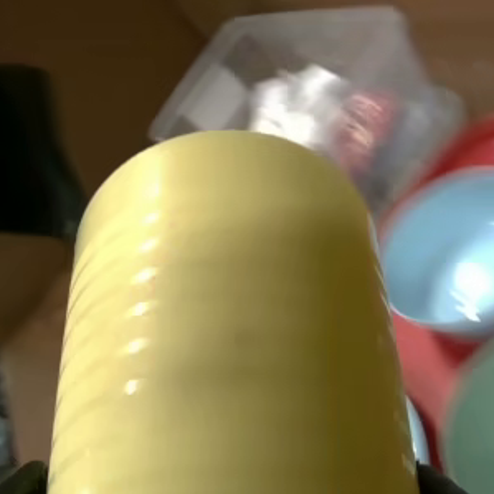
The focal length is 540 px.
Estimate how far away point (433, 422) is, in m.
0.354
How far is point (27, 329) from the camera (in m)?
0.919
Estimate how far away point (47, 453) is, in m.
0.672
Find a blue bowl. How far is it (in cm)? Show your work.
Position in the image: (475, 240)
Endpoints: (472, 169), (472, 337)
Apparent size = 337 - 169 = 168 px
True size ≈ 11.6 cm
Depth = focal length · true size / apparent size = 540 · 11.6 / 168 = 37.3 cm
